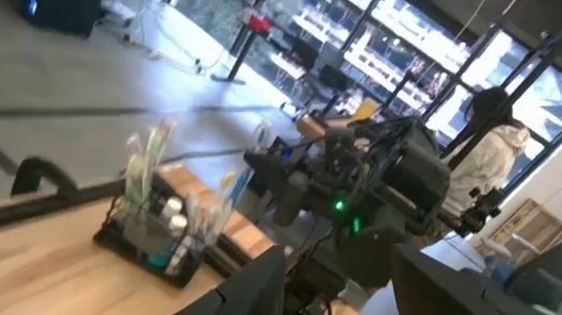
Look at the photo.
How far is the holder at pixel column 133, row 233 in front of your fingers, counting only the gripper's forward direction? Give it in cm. Depth-wise, along the approach, the holder at pixel column 133, row 233 lies in front of the fingers by 33.2 centimeters.
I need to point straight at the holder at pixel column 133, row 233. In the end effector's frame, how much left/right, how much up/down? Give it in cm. The in-plane displacement from the gripper axis to the holder at pixel column 133, row 233 amounts to 25.6 centimeters to the left and 15.8 centimeters down.
